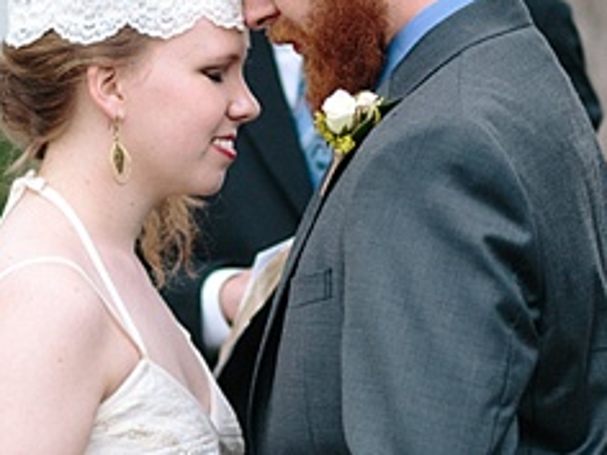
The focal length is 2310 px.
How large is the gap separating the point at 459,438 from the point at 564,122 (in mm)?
439

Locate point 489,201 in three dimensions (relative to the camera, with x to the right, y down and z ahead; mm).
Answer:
(212, -29, 2635)

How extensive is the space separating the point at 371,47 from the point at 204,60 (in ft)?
0.78

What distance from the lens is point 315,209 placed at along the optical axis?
2871 mm

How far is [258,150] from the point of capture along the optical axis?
3872 millimetres

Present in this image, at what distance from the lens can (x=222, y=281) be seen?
3.76 m

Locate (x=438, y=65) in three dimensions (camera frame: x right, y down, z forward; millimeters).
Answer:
(164, -197, 2808)

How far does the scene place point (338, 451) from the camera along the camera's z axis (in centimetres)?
271

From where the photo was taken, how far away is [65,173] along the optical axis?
3.02m

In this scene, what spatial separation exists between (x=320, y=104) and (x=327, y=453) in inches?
18.2

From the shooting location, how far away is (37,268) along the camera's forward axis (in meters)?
2.84

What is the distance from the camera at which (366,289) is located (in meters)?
2.64

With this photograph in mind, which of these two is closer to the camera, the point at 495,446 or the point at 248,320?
the point at 495,446

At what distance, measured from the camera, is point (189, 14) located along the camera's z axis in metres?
2.97

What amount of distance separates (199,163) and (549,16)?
1.35m

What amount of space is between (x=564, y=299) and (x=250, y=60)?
1.36 m

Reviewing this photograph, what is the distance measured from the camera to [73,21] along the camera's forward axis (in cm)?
297

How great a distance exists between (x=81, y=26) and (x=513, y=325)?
732 millimetres

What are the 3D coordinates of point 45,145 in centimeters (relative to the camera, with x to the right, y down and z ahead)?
(-35, -11, 309)
